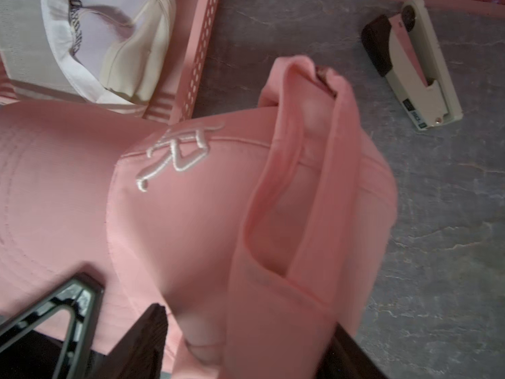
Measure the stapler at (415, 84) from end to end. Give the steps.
Real span ≈ 13.7 cm
Endpoints: (391, 16), (431, 127)
Span in the image = √((431 - 391)² + (127 - 16)²) = 118 px
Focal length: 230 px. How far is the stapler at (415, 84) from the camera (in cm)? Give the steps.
Distance = focal length · real span / span in the image = 230 · 13.7 / 118 = 26.7 cm
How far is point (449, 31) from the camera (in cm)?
30.0
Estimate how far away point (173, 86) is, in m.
0.331
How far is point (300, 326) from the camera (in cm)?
6.5
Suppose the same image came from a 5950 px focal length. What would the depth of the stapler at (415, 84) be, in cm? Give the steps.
Distance = focal length · real span / span in the image = 5950 · 13.7 / 118 = 690.8 cm
